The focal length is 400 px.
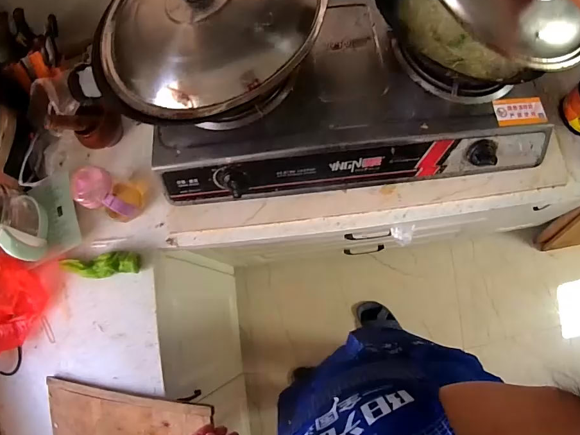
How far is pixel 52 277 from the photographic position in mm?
758

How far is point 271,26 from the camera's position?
1.657 ft

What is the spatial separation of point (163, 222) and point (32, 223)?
298 millimetres

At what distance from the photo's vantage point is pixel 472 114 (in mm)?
591

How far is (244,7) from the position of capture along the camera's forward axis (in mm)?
499

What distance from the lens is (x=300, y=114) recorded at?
62.2cm

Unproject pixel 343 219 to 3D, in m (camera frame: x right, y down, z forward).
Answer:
(0.097, 0.004, 0.714)

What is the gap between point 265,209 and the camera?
733mm

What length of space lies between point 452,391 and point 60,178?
0.849 metres

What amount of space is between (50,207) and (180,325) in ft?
1.400

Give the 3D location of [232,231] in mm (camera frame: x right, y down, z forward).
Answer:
(-107, 27, 742)

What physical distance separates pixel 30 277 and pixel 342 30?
2.694 feet

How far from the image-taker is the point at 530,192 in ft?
2.198

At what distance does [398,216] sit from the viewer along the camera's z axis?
27.61 inches

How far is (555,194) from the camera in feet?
2.208

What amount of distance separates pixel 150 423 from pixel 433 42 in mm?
844

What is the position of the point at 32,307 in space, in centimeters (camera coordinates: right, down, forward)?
(-57.5, 21.0, 73.5)
